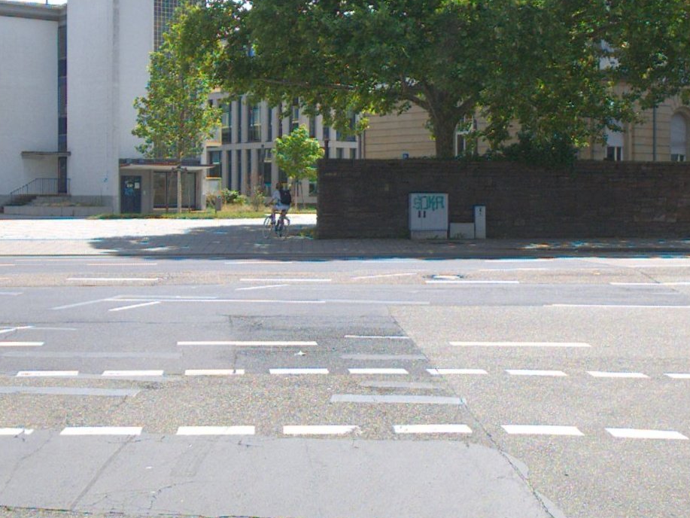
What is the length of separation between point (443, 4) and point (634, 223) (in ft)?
35.0

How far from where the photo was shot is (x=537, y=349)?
1201 cm

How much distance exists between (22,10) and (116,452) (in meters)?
64.6

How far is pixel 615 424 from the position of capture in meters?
8.36

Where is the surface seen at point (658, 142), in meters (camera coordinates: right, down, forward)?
(13.95, -4.95, 54.45)

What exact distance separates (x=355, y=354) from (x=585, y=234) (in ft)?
91.9

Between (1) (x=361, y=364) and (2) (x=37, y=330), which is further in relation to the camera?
(2) (x=37, y=330)

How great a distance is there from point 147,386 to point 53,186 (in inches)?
2469

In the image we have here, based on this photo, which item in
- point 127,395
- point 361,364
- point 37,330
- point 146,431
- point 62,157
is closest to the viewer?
point 146,431

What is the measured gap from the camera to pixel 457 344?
1225cm

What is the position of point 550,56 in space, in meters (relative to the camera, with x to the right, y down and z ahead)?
(5.46, -5.14, 32.22)

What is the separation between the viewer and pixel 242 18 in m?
38.3

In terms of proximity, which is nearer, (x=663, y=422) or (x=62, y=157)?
(x=663, y=422)

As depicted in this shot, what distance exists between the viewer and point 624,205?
38.5m

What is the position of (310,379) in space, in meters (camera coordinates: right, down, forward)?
(-0.29, 0.93, 9.91)

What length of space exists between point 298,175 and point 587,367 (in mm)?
69129

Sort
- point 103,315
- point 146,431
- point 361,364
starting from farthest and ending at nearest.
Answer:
point 103,315, point 361,364, point 146,431

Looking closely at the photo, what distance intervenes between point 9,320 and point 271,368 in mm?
5000

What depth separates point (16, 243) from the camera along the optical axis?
35.1 meters

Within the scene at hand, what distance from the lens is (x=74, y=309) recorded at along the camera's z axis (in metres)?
15.5

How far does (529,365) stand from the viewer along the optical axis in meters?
10.8

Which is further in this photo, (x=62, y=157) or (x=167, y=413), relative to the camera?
(x=62, y=157)

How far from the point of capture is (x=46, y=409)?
848 cm
